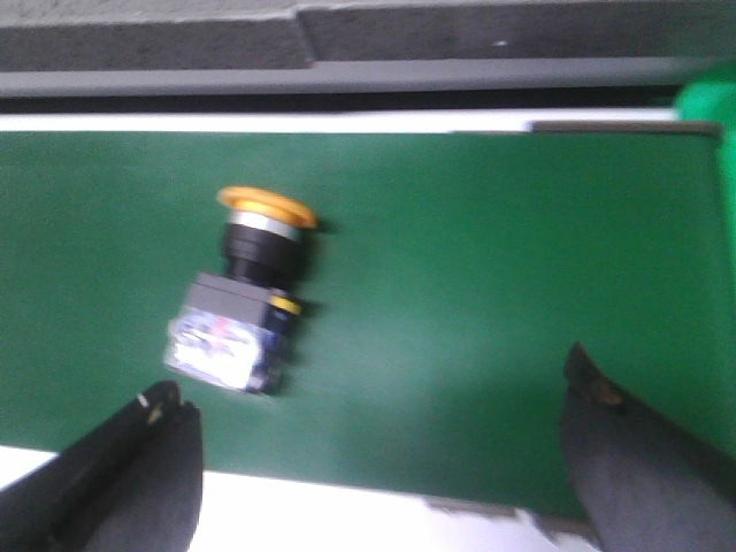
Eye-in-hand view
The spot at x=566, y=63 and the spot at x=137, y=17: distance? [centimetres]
About 20.3 cm.

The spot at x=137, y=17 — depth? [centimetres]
About 26.7 cm.

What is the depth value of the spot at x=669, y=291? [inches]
About 8.5 in.

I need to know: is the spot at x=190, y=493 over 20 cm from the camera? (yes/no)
No.

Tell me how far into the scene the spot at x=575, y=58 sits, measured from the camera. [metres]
About 0.266 m.

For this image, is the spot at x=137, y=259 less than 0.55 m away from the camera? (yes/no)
Yes.

